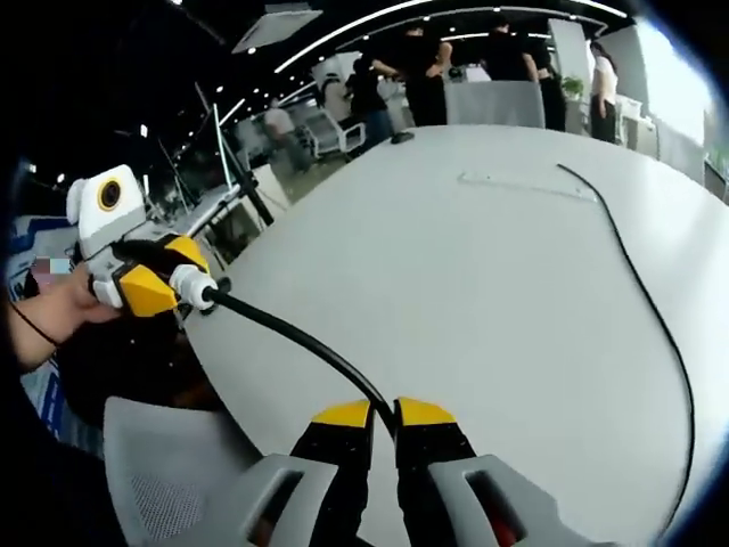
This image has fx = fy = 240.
pixel (313, 414)/pixel (317, 152) closer to camera	pixel (313, 414)
distance from camera to pixel (500, 451) (cm)	14.0
camera-to-pixel (296, 226) distance (cm)	54.4
